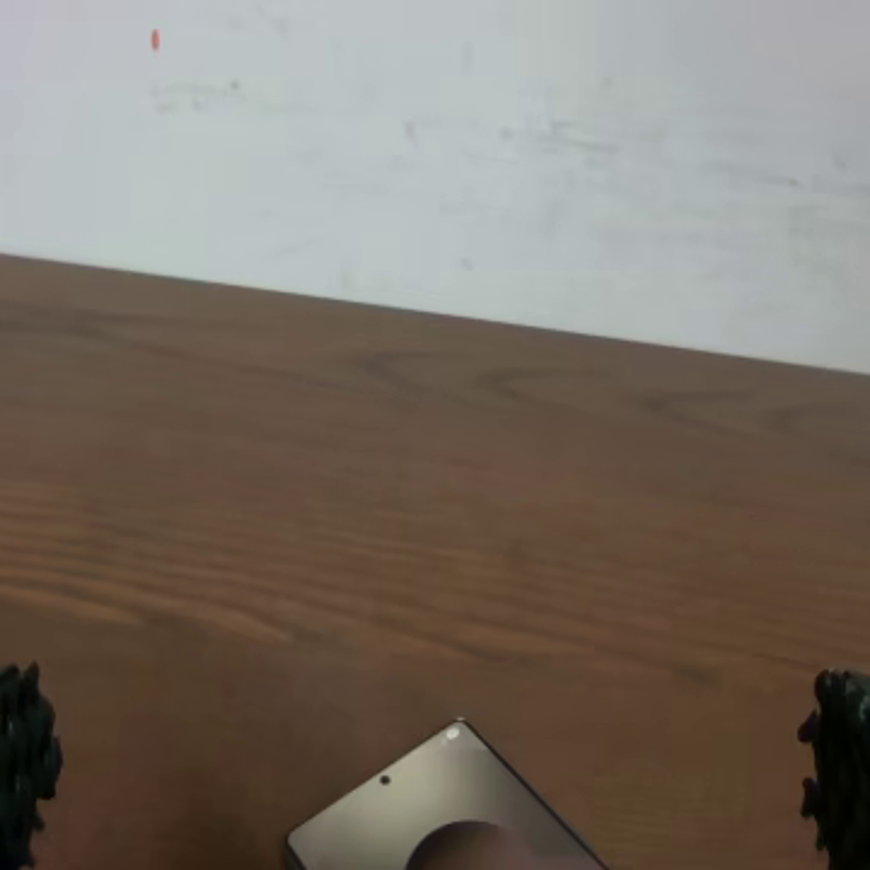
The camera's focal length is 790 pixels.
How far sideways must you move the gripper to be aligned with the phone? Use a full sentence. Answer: To be in line with the phone, the fingertips should slide 0.1 centimetres right.
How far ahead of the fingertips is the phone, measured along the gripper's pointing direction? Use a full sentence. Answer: The remaining forward travel before the fingers are even with the phone is 10.5 centimetres.
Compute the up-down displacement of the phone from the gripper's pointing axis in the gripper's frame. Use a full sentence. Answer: From the hand camera's perspective, the phone is offset from the gripper centerline by 15.1 centimetres down.
